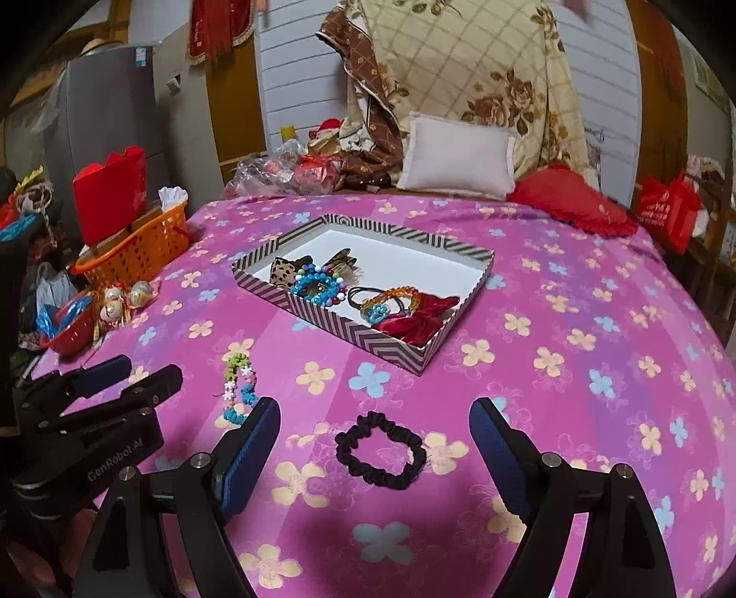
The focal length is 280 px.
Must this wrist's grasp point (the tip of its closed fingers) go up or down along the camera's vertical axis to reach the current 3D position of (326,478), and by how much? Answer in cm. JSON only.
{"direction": "down", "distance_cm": 7.9}

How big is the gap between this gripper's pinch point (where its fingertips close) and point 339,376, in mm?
144

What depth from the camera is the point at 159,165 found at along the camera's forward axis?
0.96 m

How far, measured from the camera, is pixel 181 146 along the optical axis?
118.0 cm

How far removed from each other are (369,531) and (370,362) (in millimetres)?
161

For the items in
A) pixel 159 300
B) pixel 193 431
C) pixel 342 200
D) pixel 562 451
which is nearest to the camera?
pixel 562 451

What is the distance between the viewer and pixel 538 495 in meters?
0.06

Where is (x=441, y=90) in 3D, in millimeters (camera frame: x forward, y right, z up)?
(767, 269, 889)

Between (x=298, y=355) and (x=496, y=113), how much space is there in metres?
1.12

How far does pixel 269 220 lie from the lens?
2.118ft

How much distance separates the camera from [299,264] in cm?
38.6

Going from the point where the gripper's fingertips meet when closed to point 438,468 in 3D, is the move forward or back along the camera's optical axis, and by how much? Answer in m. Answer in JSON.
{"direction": "forward", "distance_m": 0.064}

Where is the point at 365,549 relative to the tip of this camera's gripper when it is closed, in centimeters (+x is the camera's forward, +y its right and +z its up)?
(2.1, -0.4, -11.4)

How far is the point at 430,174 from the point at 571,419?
87.9 cm

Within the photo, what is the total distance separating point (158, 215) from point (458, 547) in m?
0.75

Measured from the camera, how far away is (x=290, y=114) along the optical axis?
100.2 centimetres

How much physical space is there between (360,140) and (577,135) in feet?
2.71

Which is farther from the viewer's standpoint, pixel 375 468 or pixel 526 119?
pixel 526 119

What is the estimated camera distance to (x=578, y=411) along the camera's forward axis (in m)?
0.21

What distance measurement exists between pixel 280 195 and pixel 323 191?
5.94 inches

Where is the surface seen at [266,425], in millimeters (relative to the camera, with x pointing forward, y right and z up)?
(95, -38, -36)

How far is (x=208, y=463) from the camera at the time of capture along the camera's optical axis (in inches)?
2.68

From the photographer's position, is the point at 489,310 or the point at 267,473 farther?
the point at 489,310

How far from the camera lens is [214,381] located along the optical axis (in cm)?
27.0

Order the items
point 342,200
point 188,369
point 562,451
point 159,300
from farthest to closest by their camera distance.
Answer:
point 342,200 > point 159,300 > point 188,369 > point 562,451

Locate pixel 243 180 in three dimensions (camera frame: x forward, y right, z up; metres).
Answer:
(0.817, -0.440, 0.507)

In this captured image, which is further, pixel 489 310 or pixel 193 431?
pixel 489 310
